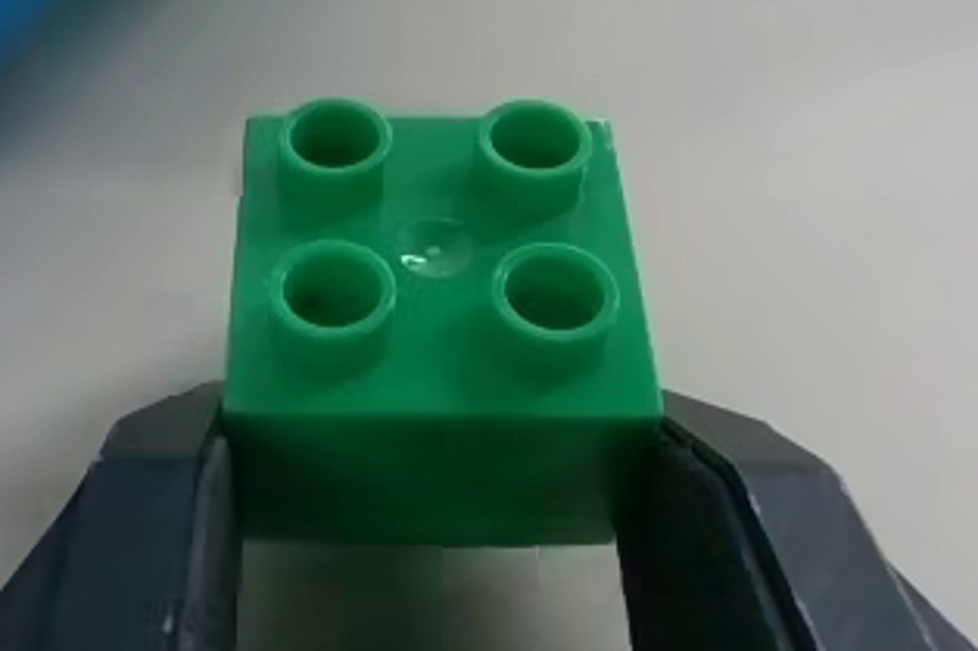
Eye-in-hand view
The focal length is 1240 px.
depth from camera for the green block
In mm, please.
93 millimetres
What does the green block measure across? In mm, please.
31 millimetres
